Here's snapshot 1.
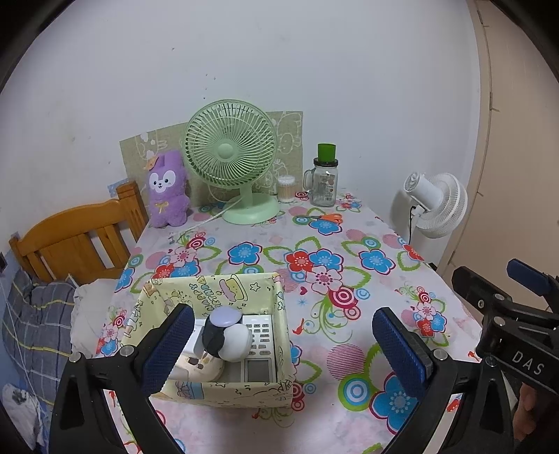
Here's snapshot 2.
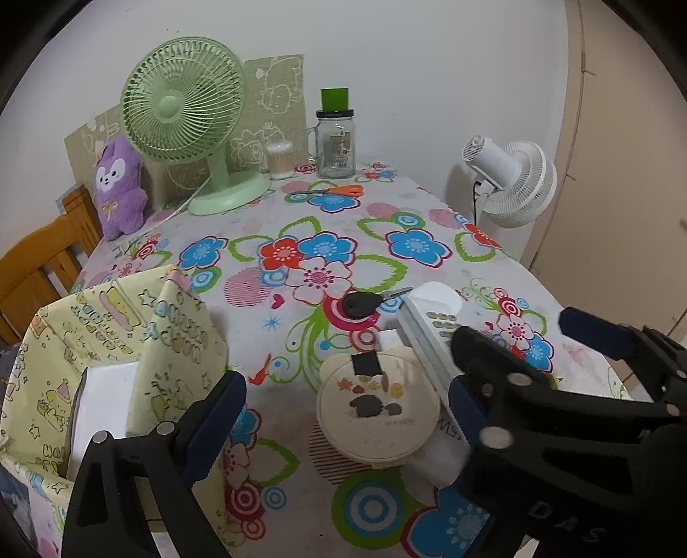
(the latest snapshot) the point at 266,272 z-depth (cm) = 28.7
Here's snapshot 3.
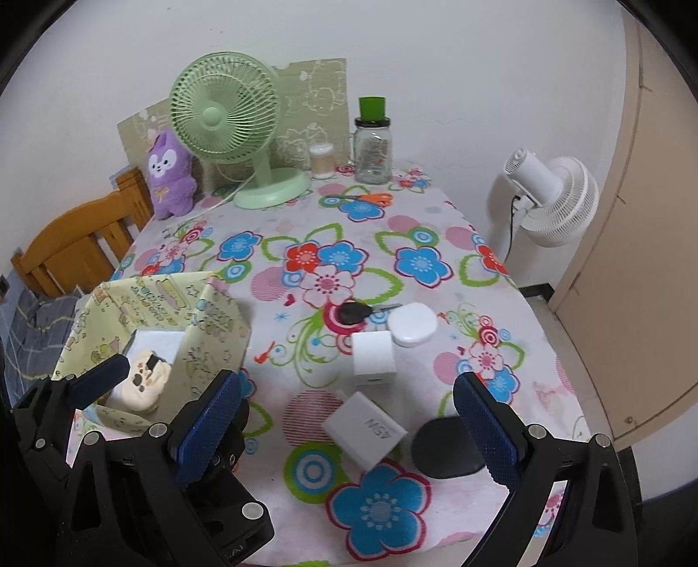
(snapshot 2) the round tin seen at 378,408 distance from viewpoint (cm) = 14.4
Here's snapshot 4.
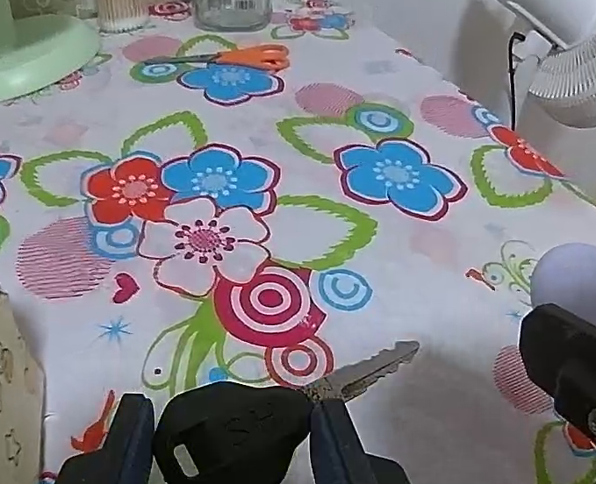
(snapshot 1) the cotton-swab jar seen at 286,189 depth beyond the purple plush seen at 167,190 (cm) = 11.6
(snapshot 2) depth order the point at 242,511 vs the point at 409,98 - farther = point at 409,98
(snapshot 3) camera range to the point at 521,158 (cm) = 49.5
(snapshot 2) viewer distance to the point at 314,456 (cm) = 15.3
